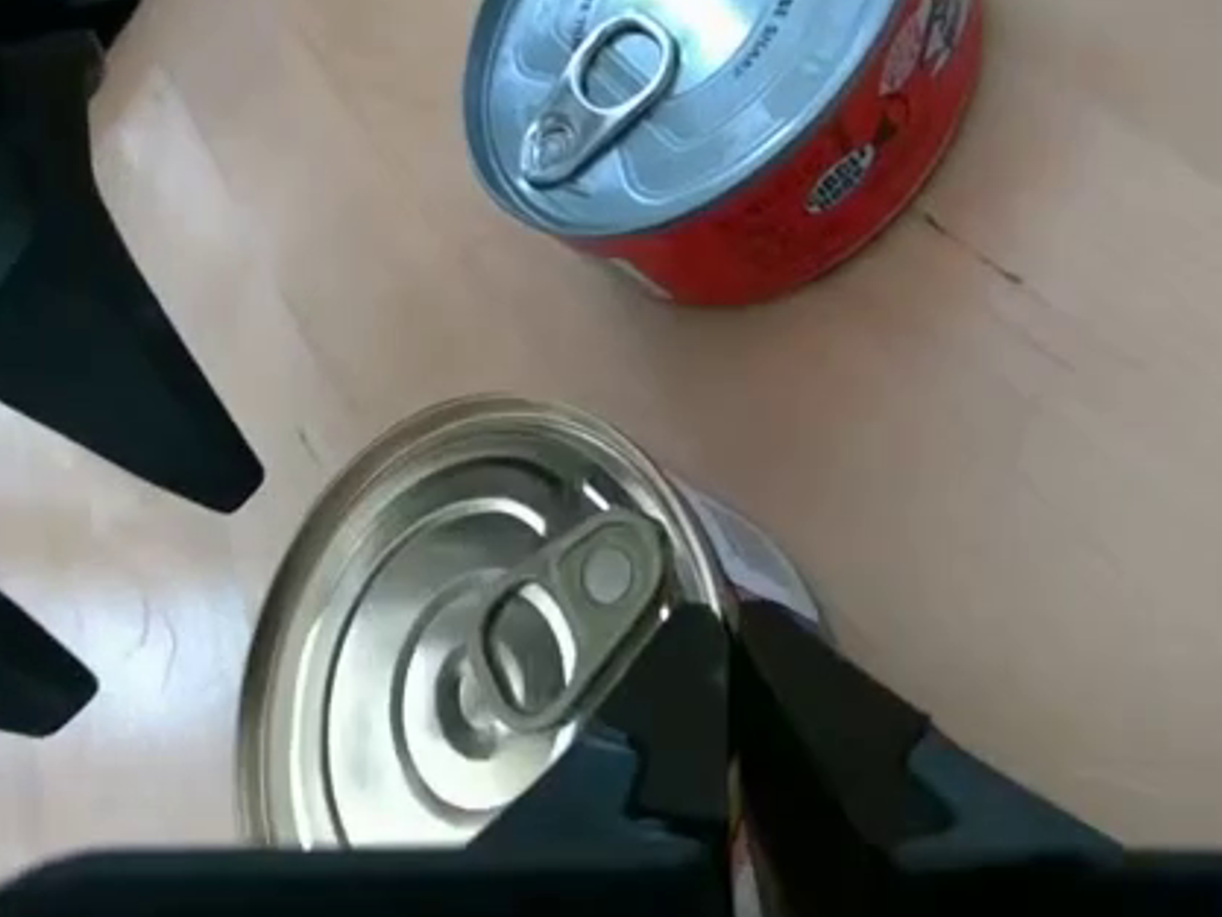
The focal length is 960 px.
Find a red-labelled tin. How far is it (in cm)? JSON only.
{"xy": [728, 115], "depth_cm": 14.4}
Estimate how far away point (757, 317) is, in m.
0.166
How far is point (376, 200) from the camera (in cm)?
23.6
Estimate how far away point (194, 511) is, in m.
0.246
